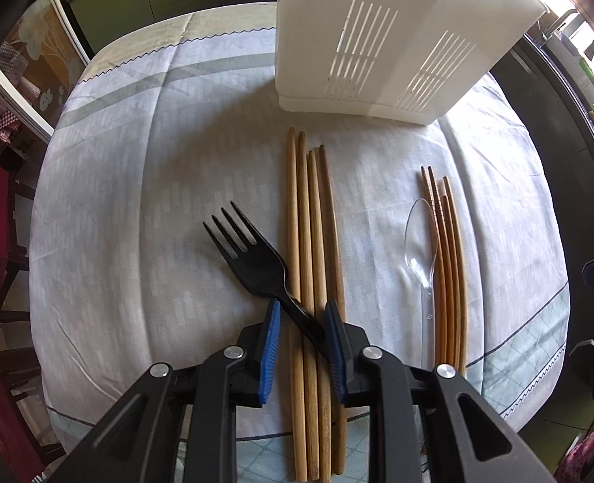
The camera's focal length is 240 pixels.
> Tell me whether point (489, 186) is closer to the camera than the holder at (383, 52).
no
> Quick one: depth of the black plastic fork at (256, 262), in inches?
Close to 5.2 inches.
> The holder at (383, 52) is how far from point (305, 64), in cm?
About 4.5 centimeters.
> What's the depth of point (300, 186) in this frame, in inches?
Depth: 5.6 inches.
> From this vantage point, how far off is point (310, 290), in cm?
13.1 centimeters, roughly.
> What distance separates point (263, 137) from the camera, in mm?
That's 150 millimeters.
